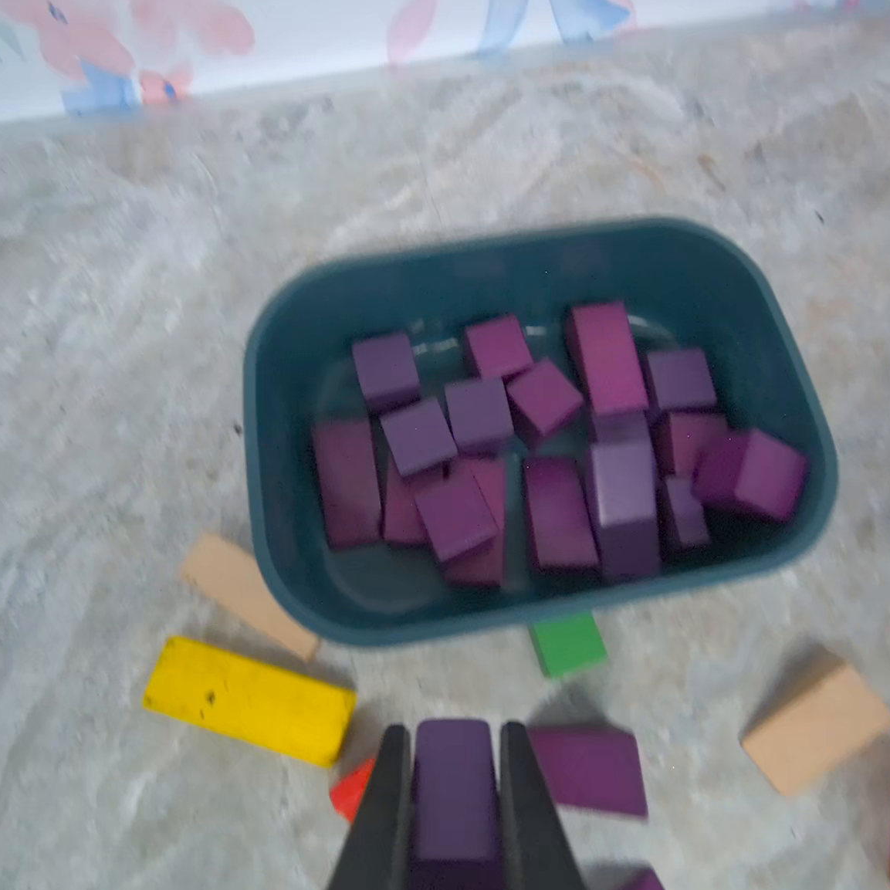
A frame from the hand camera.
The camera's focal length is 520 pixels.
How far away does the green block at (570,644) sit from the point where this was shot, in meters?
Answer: About 0.239 m
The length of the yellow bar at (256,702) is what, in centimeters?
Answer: About 8.9 cm
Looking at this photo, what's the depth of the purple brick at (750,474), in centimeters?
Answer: About 21.8 cm
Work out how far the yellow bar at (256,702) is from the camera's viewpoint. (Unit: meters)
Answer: About 0.228 m
